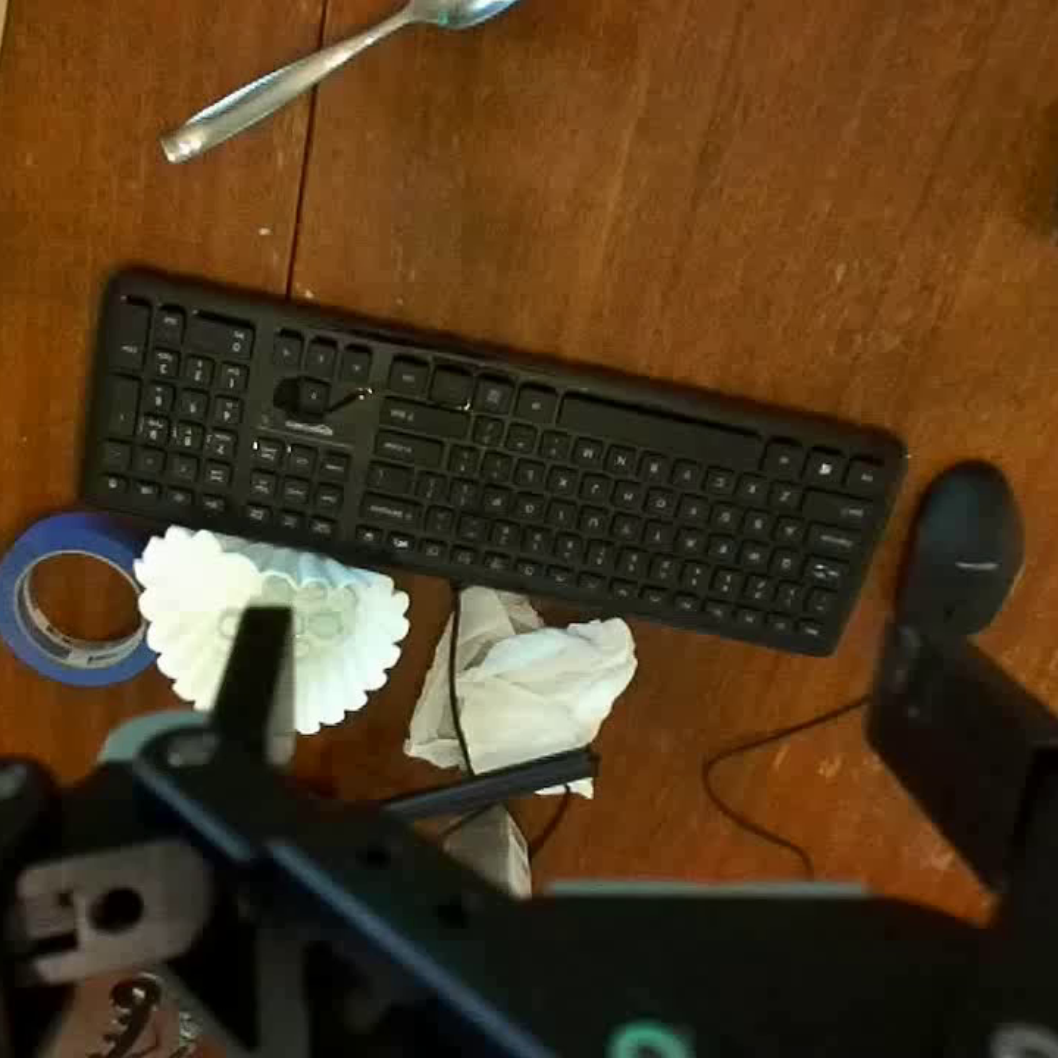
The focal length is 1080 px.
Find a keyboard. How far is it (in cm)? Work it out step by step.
Position in the image: (304, 428)
Endpoints: (92, 383), (873, 550)
Apparent size = √((873 - 92)² + (550 - 383)²) = 799 px
Actual size ≈ 44.8 cm
Distance from the camera = focal length × actual size / apparent size = 1080 × 44.8 / 799 = 60.6 cm
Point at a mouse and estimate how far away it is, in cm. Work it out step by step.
Position in the image: (964, 560)
Endpoints: (912, 537), (1022, 560)
Apparent size = √((1022 - 912)² + (560 - 537)²) = 112 px
Actual size ≈ 5.9 cm
Distance from the camera = focal length × actual size / apparent size = 1080 × 5.9 / 112 = 56.9 cm
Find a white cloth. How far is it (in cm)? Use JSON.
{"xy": [547, 678], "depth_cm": 66.0}
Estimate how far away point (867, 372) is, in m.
0.587
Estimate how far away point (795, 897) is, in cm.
9.6
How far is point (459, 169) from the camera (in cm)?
55.2
